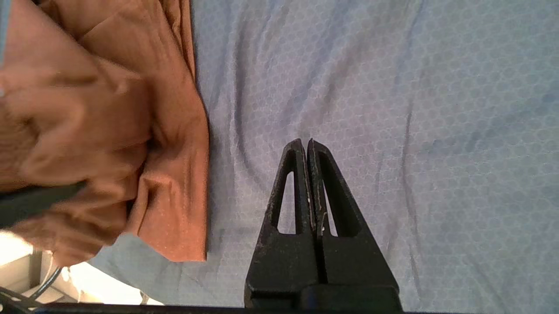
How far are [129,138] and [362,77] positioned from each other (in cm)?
20.1

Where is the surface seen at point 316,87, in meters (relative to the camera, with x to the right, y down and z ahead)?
(0.027, -0.053, 0.213)

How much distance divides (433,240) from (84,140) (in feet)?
0.875

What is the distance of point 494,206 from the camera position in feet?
0.589

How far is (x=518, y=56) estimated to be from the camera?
16.6 centimetres

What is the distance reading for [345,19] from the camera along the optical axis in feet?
0.643

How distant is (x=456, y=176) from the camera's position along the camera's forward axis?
187 mm

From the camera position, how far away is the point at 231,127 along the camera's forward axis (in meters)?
0.247

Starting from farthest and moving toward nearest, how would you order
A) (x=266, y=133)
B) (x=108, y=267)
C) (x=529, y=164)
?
(x=108, y=267)
(x=266, y=133)
(x=529, y=164)

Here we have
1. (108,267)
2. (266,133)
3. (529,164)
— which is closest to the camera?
(529,164)

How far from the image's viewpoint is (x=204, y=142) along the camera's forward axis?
262 mm

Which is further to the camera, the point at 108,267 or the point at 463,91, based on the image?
the point at 108,267

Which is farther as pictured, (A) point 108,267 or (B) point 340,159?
(A) point 108,267

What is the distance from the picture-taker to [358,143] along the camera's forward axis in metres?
0.210

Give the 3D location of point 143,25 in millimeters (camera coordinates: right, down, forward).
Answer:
(-127, -122, 259)

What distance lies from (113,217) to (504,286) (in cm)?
31.2

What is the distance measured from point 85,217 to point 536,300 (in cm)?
33.7

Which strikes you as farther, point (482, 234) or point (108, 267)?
point (108, 267)

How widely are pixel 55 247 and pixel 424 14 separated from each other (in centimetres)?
32.9

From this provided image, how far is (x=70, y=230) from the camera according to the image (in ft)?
0.763

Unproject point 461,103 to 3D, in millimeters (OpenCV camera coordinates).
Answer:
(117, -35, 181)

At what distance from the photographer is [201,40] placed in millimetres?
258

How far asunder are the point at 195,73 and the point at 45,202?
16.0 centimetres
